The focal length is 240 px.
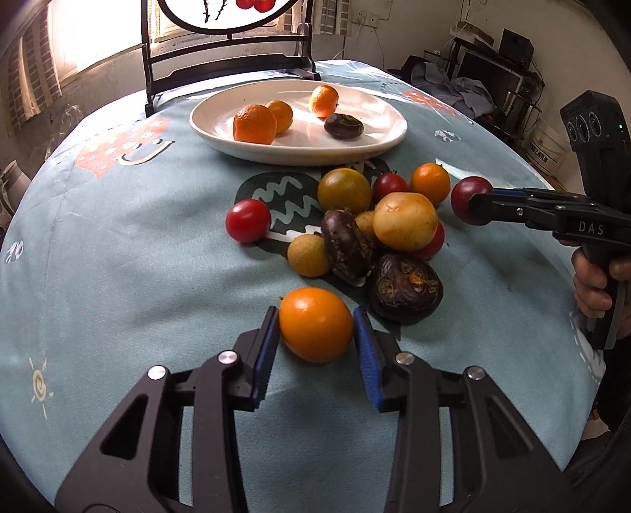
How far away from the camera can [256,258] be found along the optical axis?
151 millimetres

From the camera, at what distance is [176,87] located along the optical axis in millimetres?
340

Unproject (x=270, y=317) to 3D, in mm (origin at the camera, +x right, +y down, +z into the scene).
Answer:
(-20, 30, 106)

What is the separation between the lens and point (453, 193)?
0.525 ft

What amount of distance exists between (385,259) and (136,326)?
0.15 meters

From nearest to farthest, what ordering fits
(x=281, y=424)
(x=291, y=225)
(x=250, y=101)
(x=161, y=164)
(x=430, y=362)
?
(x=281, y=424) → (x=430, y=362) → (x=291, y=225) → (x=161, y=164) → (x=250, y=101)

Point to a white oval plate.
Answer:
(221, 136)

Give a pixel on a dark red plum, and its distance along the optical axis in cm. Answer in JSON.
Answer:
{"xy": [467, 195], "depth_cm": 14.7}

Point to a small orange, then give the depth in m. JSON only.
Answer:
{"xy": [315, 329], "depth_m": 0.099}

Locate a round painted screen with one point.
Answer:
(226,13)

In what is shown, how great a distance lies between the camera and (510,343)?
12.3 centimetres

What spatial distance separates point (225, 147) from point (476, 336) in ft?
0.78

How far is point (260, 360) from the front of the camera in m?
0.08

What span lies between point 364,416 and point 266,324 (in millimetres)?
69

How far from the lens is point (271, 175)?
0.19m

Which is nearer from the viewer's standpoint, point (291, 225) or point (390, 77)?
point (291, 225)

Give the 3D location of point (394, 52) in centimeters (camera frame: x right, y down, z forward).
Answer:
(45.7, -115.1, 100.6)

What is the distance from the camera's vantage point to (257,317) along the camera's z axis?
12.9 cm

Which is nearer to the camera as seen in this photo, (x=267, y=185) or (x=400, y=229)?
(x=400, y=229)

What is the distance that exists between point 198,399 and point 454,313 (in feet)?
0.50

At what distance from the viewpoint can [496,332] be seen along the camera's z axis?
129mm
